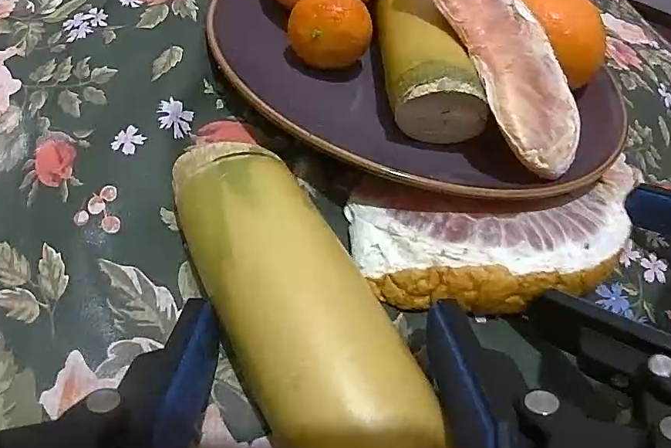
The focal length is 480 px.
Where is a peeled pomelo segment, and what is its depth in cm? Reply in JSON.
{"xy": [527, 90], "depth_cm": 14.8}
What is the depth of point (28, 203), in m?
0.123
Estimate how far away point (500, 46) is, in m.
0.154
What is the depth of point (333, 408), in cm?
8.8
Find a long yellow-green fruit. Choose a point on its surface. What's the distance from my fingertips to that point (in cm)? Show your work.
Where the fingertips would meet: pixel (324, 313), depth: about 13.1 cm
Long yellow-green fruit: pixel (347, 405), depth: about 8.8 cm
Ahead = object depth - fingertip depth = 8.8 - 13.1 = -4.3 cm
Right of the fingertips: about 0.5 cm
Down from the fingertips: about 0.8 cm
Distance = sqrt(ahead^2 + right^2 + down^2) = sqrt((-4.3)^2 + 0.5^2 + 0.8^2) = 4.4 cm
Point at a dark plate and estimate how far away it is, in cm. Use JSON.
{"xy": [338, 111], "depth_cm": 16.9}
